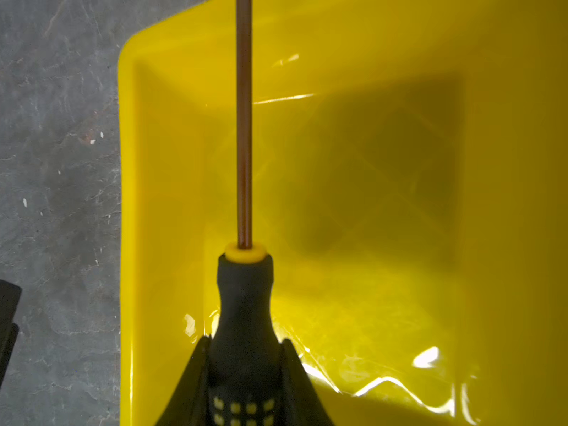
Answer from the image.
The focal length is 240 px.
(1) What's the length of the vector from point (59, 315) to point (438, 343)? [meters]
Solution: Estimated: 0.332m.
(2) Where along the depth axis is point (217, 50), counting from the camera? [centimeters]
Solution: The camera is 10.9cm from point (217, 50).
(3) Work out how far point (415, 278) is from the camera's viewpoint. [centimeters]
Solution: I'd estimate 14.9cm.
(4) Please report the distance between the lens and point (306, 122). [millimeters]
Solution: Point (306, 122) sits about 160mm away.
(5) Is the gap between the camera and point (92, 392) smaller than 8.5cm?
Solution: No
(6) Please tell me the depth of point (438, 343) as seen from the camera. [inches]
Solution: Estimated at 5.9in.
